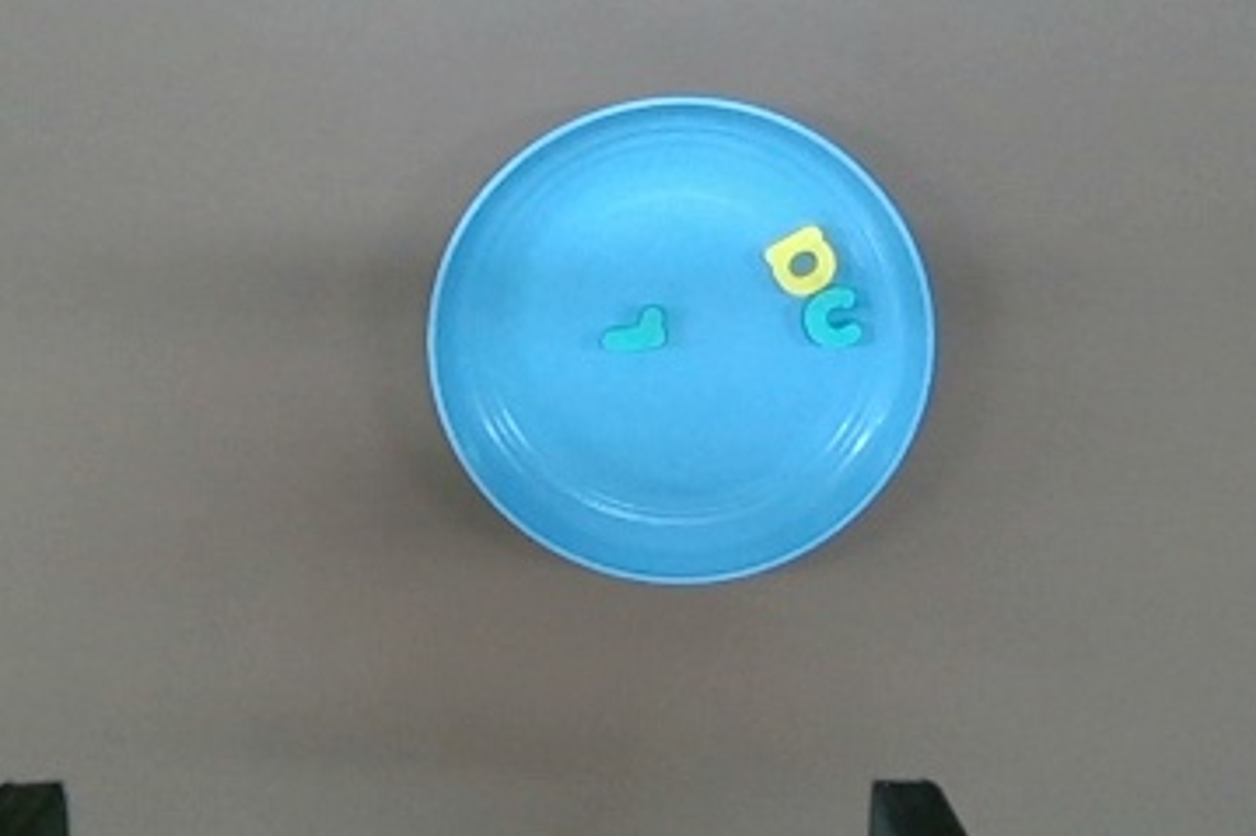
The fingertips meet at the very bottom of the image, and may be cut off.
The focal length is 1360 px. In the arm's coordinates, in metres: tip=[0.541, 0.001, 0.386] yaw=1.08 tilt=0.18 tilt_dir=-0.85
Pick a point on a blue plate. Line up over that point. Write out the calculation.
Blue plate: pixel (683, 334)
Spot straight below the gripper: (595, 205)
Error right in the image: about 0.035 m
Error up in the image: about -0.053 m
Image right, in the arm's axes = (cos(yaw), sin(yaw)) = (cos(1.08), sin(1.08)) = (0.471, 0.882)
Image up, in the arm's axes = (-sin(yaw), cos(yaw)) = (-0.882, 0.471)
Move = error right * image right + error up * image up = 0.035 * (0.471, 0.882) + (-0.053) * (-0.882, 0.471) = (0.063, 0.006) m
Goal = tip + move = (0.541, 0.001) + (0.063, 0.006) = (0.604, 0.007) m
Length of the move = sqrt(0.063^2 + 0.006^2) = 0.063 m
Lined up to begin with (within 0.02 m)? 0.063 >= 0.02, so no
